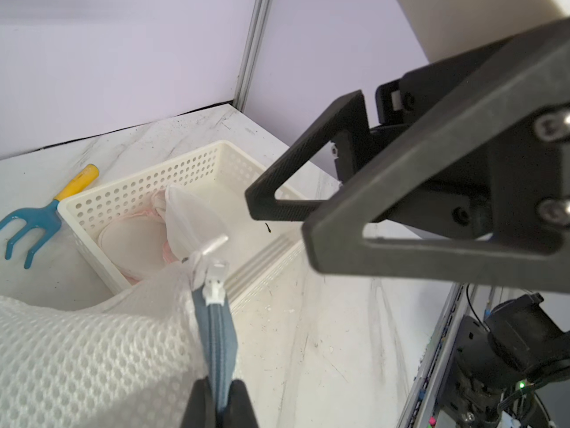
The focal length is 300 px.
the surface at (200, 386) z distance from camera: 82mm
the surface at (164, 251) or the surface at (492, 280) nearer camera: the surface at (492, 280)
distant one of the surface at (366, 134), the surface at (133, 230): the surface at (133, 230)
